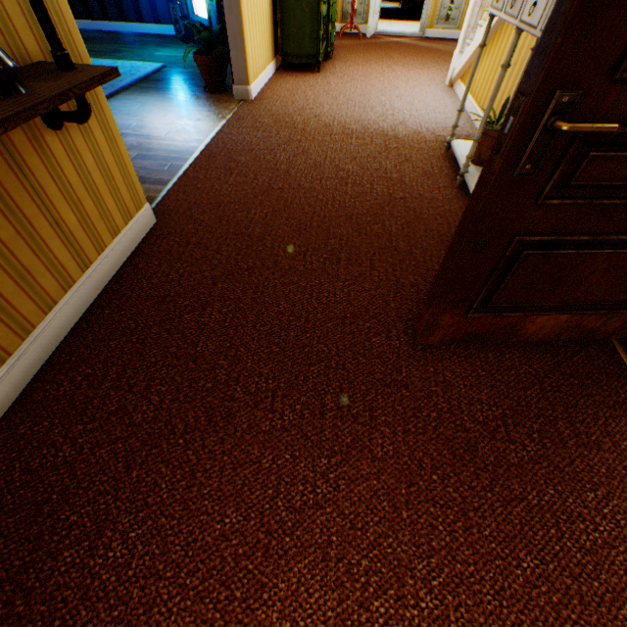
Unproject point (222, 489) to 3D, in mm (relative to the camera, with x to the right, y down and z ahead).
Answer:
(-364, 707, 1260)

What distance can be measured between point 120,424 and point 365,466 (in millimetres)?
1110

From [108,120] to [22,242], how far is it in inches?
36.9

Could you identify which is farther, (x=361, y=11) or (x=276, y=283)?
(x=361, y=11)

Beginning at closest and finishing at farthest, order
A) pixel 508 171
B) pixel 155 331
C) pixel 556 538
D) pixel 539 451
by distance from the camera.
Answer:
pixel 508 171, pixel 556 538, pixel 539 451, pixel 155 331

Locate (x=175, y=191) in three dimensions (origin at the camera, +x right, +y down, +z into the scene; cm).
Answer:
(-121, -107, 275)

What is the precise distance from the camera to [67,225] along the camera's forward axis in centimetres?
166

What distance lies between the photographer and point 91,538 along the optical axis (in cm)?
114

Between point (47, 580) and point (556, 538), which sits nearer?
point (47, 580)

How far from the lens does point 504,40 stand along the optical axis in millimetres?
3488

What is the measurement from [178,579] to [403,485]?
2.90 feet

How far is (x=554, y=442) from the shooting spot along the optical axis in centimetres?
142

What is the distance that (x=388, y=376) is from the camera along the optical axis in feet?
5.30

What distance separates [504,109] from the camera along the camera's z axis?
9.03ft

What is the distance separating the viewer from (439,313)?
1.55m

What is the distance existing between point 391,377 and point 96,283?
1.81 meters

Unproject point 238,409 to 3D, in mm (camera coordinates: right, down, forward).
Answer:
(-353, 455, 1477)

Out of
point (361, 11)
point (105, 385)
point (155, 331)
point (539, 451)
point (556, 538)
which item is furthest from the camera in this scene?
point (361, 11)

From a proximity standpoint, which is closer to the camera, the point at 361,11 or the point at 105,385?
the point at 105,385

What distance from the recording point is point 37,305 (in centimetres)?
155

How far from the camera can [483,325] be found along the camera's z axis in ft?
5.43

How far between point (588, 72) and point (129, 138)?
402 centimetres

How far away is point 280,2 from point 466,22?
281cm
